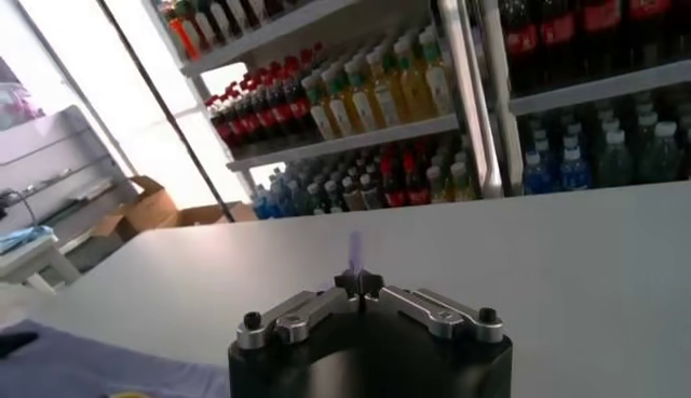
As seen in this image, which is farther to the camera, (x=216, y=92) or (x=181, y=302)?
(x=216, y=92)

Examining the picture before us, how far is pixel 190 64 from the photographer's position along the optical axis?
1202 millimetres

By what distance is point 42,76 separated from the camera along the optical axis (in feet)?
8.680

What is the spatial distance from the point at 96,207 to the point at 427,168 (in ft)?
9.495

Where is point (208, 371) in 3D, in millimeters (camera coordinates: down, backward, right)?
(164, -347, -137)

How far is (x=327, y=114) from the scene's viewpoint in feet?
3.456

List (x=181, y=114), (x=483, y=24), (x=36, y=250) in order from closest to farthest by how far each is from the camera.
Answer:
(x=483, y=24) < (x=36, y=250) < (x=181, y=114)

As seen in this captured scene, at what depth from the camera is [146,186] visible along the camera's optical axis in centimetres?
273.1

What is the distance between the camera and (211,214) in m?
2.646

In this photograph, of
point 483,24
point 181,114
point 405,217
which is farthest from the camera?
point 181,114

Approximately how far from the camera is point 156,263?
63.0cm

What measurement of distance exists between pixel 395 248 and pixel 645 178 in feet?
2.287

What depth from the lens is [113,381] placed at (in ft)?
1.220

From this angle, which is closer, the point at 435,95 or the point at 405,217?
the point at 405,217

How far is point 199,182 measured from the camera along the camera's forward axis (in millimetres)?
2635

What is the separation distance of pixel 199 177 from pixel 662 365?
2.726 meters

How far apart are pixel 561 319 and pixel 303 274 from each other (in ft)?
0.883

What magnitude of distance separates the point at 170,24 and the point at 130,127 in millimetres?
1788

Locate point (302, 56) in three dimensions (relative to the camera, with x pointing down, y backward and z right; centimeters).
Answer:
(-46.9, -114.7, -15.0)

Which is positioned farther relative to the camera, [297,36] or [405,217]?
[297,36]

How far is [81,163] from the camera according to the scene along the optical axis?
2806mm

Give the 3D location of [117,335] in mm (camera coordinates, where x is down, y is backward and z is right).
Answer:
(176, -473, -310)

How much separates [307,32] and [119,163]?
7.850 ft
